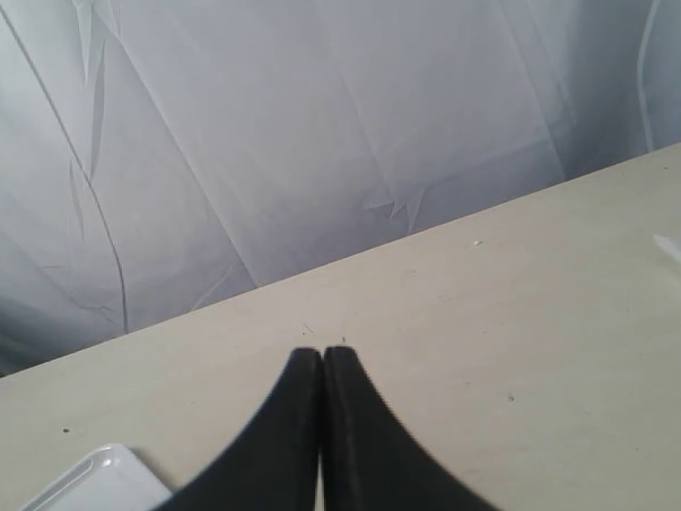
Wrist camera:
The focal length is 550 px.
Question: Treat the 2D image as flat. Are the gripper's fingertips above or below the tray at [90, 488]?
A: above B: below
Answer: A: above

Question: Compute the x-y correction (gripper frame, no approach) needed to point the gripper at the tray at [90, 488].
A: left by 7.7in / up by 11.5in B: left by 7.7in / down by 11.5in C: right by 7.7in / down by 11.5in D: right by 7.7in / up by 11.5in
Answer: B: left by 7.7in / down by 11.5in

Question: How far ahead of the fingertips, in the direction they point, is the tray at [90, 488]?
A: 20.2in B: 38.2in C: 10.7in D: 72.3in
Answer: C: 10.7in

